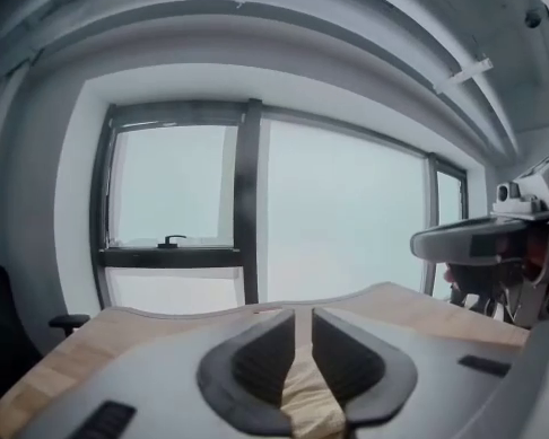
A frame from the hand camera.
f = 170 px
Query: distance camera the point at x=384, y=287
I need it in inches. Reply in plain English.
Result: From the viewpoint of this photo, the point at x=384, y=287 is 27.9 in away.
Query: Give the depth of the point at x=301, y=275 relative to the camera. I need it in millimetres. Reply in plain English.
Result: The distance from the camera to the point at x=301, y=275 is 1031 mm.
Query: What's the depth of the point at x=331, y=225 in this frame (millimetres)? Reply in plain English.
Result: The point at x=331, y=225 has a depth from the camera of 1072 mm.
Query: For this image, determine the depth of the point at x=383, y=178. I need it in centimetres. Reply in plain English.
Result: The distance from the camera to the point at x=383, y=178 is 115.4 cm.
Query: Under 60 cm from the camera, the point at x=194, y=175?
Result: No
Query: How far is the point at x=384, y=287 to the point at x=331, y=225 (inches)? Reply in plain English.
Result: The point at x=384, y=287 and the point at x=331, y=225 sit about 20.0 in from each other.
